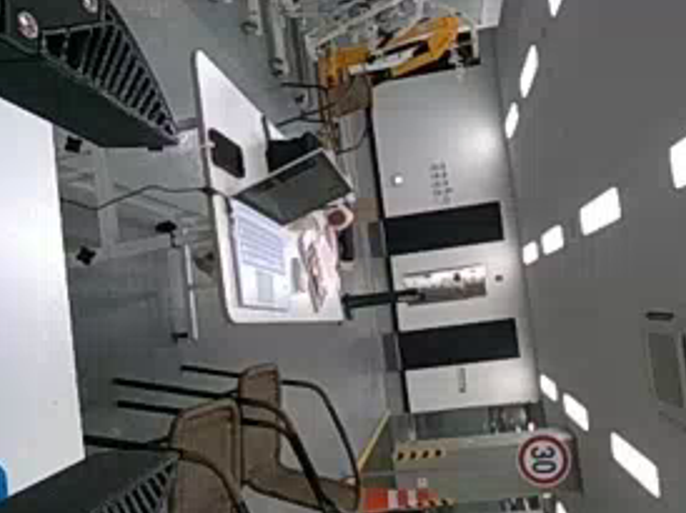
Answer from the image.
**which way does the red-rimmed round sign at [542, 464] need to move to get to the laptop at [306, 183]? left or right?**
Left

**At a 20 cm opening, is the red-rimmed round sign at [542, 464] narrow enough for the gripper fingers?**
No

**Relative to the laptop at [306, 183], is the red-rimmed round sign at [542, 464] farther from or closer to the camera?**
Farther

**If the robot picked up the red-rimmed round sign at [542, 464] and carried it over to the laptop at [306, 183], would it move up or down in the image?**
Up

